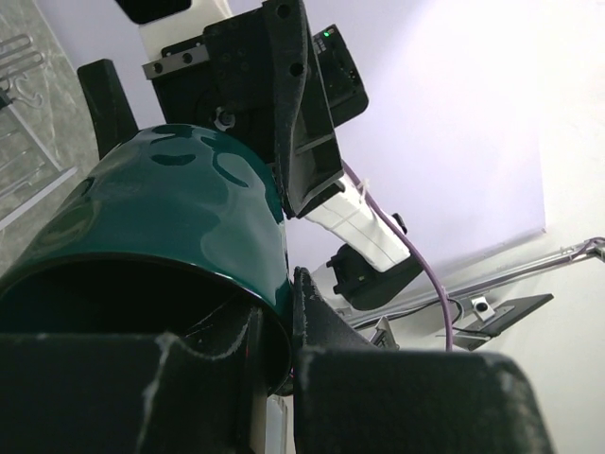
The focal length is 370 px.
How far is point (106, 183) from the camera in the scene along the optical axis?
0.375 ft

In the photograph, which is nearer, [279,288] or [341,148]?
[279,288]

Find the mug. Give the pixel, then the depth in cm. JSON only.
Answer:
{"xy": [162, 218], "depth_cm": 9.9}

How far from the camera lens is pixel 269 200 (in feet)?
0.465

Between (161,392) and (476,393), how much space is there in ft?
0.087

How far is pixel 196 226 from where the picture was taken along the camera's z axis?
0.101m

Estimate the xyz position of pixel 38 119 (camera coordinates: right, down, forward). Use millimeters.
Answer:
(-397, -166, 552)

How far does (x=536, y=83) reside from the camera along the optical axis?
0.796m

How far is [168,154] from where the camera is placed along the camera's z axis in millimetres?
128

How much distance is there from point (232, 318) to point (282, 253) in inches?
1.59

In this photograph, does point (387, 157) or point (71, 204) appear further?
point (387, 157)

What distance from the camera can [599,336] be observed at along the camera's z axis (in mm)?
1108

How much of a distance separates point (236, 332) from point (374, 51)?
0.786m

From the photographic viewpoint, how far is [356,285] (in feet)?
1.703

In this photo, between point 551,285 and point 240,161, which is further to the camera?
point 551,285

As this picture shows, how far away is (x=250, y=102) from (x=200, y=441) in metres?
0.209

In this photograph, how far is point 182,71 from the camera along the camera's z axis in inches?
9.07

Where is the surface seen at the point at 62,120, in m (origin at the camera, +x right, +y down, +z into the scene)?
(-0.395, -0.180, 0.607)
